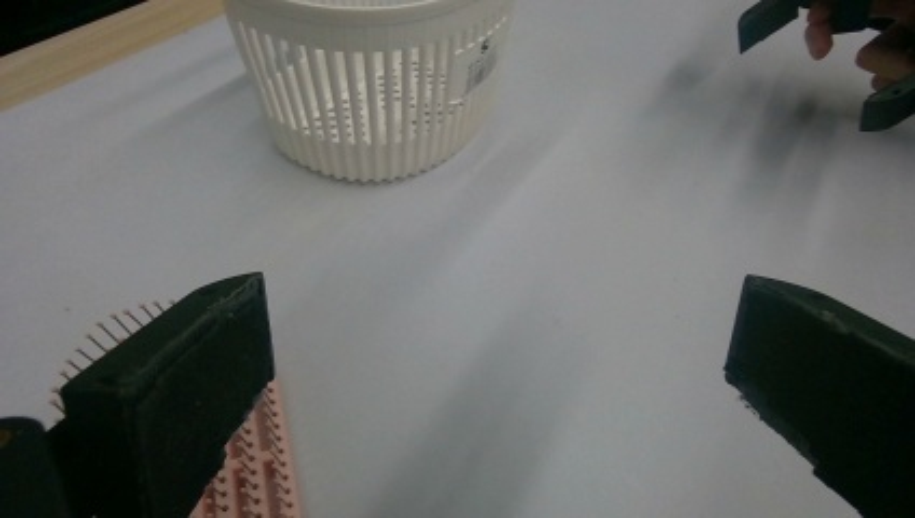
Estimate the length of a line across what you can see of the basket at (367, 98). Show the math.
Real size ≈ 12.7 cm
Edges: (257, 91), (495, 91)
Size in pixels = 495 - 257 = 238 px
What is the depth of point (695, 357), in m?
0.215
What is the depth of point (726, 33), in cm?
41.2
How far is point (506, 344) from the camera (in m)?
0.211
